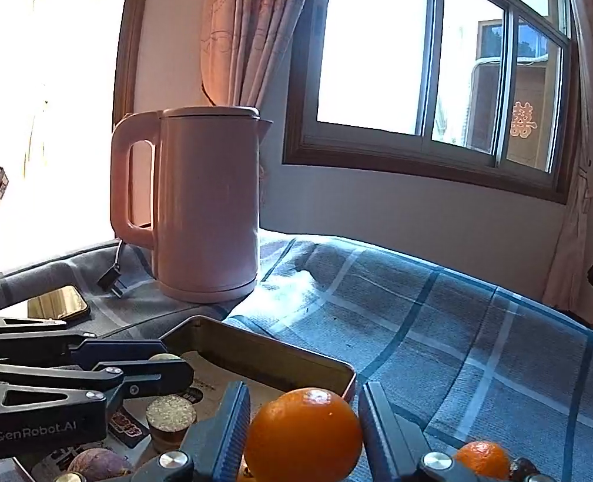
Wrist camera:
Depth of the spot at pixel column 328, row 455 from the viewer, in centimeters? It's 9.1 centimeters away.
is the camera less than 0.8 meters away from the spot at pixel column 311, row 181 no
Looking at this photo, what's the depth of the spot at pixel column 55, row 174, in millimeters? I'd say 997 millimeters.
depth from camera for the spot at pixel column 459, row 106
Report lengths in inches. Depth: 58.3 inches.
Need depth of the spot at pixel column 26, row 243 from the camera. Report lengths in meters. Depth: 1.009 meters.
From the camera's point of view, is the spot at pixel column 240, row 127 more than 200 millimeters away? yes
